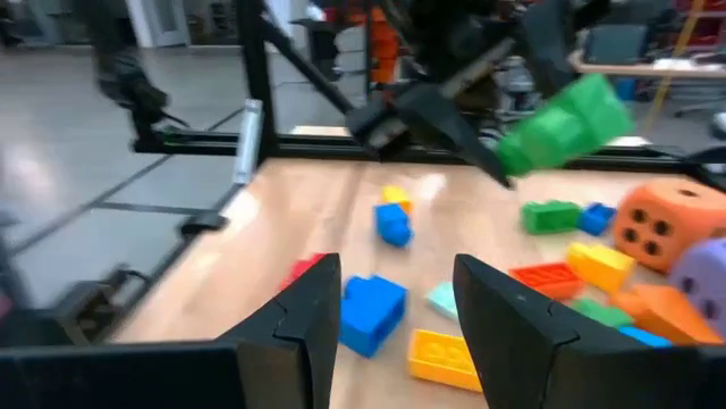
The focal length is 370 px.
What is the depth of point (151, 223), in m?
1.97
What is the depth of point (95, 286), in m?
0.31
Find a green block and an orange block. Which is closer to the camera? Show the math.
Green block: at (548, 217), depth: about 45.5 cm
Orange block: at (664, 314), depth: about 30.7 cm
Comparison: 30.7 < 45.5
Answer: orange block
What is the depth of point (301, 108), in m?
3.38
